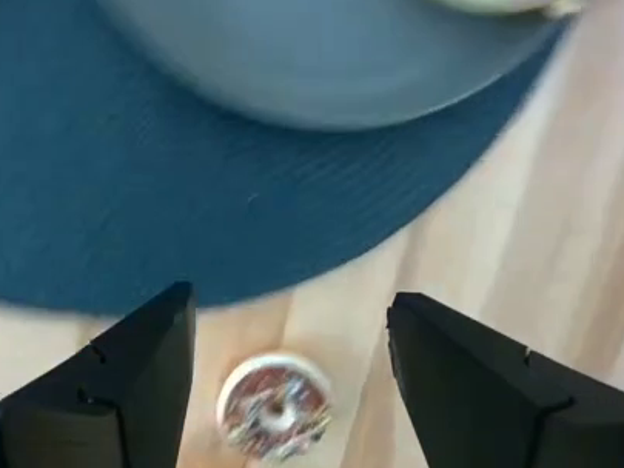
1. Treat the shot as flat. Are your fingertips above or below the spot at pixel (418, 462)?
above
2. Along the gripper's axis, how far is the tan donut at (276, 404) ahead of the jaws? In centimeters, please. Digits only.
7.4
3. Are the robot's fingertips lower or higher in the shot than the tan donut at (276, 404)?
higher
